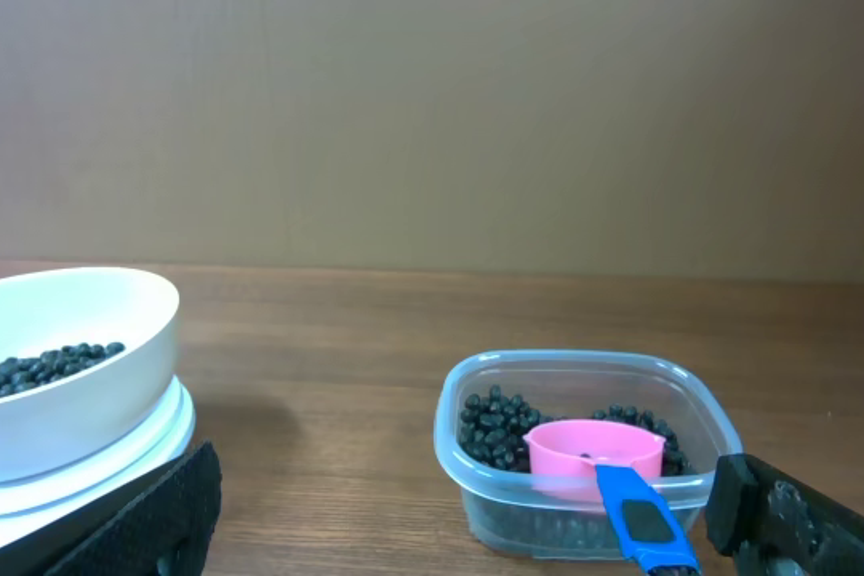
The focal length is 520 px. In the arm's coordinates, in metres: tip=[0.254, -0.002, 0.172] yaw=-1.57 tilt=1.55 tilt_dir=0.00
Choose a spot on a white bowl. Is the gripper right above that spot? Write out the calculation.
White bowl: at (36, 312)
Spot straight below the gripper: below the image
Gap right in the image ~ -0.304 m
Gap up in the image ~ 0.244 m
Image right, in the arm's axes = (cos(yaw), sin(yaw)) = (cos(-1.57), sin(-1.57)) = (0.001, -1.000)
Image up, in the arm's axes = (-sin(yaw), cos(yaw)) = (1.000, 0.001)
Move = gap right * image right + gap up * image up = -0.304 * (0.001, -1.000) + 0.244 * (1.000, 0.001) = (0.244, 0.304) m
Target = tip + move = (0.254, -0.002) + (0.244, 0.304) = (0.498, 0.302) m
Distance to move = sqrt(0.244**2 + 0.304**2) = 0.390 m
Lined up (within 0.02 m)? 0.390 >= 0.02, so no
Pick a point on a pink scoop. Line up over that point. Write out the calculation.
Pink scoop: at (568, 461)
Spot straight below the gripper: below the image
Gap right in the image ~ 0.052 m
Gap up in the image ~ 0.130 m
Image right, in the arm's axes = (cos(yaw), sin(yaw)) = (cos(-1.57), sin(-1.57)) = (0.001, -1.000)
Image up, in the arm's axes = (-sin(yaw), cos(yaw)) = (1.000, 0.001)
Move = gap right * image right + gap up * image up = 0.052 * (0.001, -1.000) + 0.130 * (1.000, 0.001) = (0.130, -0.052) m
Target = tip + move = (0.254, -0.002) + (0.130, -0.052) = (0.384, -0.054) m
Distance to move = sqrt(0.130**2 + (-0.052)**2) = 0.140 m
Already lined up (within 0.02 m)? 0.140 >= 0.02, so no
